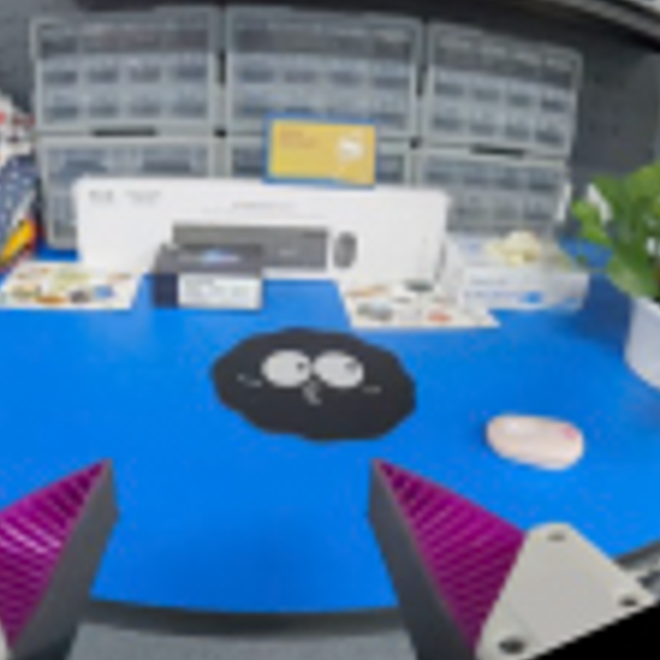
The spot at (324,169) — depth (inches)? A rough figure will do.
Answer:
27 inches.
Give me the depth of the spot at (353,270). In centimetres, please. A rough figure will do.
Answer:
77 centimetres.
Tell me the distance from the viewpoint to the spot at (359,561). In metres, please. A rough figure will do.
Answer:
0.36 metres.
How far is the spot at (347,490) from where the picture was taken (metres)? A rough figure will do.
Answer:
0.43 metres.
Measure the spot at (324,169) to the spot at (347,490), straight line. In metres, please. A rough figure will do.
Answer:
0.43 metres.
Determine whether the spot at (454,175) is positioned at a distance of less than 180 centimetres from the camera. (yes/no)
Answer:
Yes.
